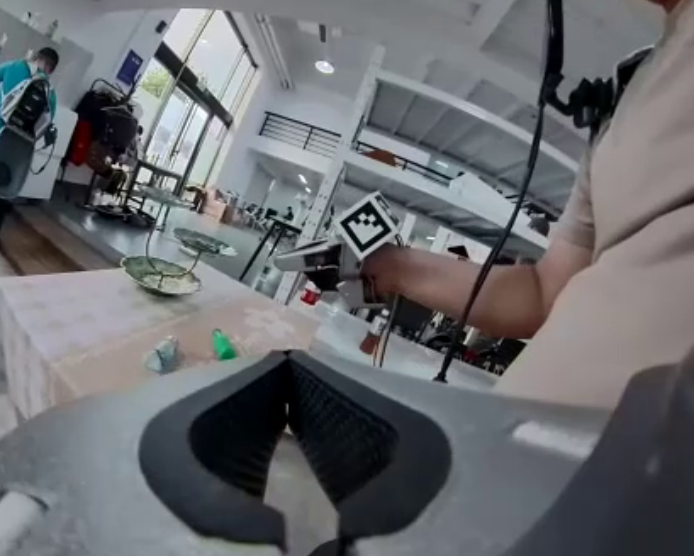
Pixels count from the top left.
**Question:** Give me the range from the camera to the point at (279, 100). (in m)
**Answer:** 5.98 meters

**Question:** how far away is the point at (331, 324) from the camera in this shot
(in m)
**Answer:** 1.36 meters

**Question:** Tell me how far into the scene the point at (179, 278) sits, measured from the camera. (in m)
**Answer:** 0.70 meters

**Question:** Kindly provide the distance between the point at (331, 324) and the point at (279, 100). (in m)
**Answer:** 7.21 meters

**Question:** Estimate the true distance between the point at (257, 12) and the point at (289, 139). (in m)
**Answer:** 5.21 meters

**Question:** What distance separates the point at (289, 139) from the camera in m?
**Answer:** 6.14 meters

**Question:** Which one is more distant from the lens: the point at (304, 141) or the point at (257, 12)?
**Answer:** the point at (304, 141)

